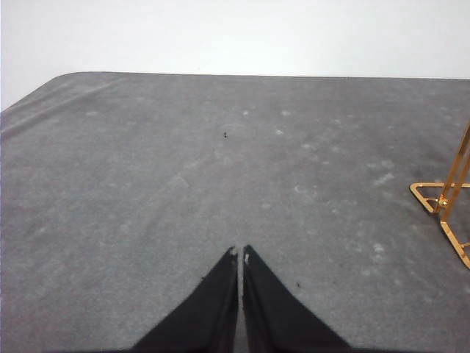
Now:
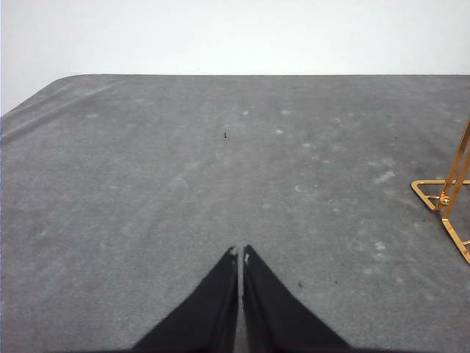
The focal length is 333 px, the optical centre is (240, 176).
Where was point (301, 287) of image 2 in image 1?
[300, 288]
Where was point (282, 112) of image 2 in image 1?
[282, 112]
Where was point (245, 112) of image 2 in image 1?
[245, 112]
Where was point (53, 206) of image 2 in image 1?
[52, 203]
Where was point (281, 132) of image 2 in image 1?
[281, 133]
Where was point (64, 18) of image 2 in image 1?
[66, 14]
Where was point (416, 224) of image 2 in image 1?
[414, 226]
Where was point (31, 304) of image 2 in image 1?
[29, 301]
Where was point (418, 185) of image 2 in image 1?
[417, 188]
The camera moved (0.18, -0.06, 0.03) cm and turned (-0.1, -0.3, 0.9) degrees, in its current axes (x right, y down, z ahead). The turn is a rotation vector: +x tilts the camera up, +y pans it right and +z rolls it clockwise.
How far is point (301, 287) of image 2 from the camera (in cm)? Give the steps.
In image 1: (300, 288)
Lens distortion: small
With the camera's turn undone = (300, 288) rotated by (0.1, 0.3, -0.9) degrees = (304, 286)
Disparity in x = 304 - 301 = 3 px, too small to triangulate
Depth by eye ≈ 25.4 cm
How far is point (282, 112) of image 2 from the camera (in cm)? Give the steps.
In image 1: (282, 112)
Lens distortion: small
With the camera's turn undone = (282, 112) rotated by (0.1, 0.3, -0.9) degrees = (283, 111)
Disparity in x = 283 - 282 = 1 px, too small to triangulate
Depth by eye ≈ 54.2 cm
